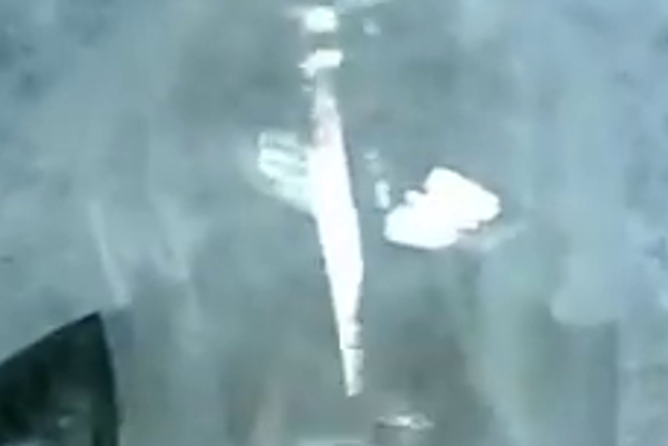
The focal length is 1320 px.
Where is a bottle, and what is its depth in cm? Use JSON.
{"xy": [355, 189], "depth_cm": 12.6}
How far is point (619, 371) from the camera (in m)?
0.13
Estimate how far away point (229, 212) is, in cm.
12.9
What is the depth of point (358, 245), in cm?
12.7
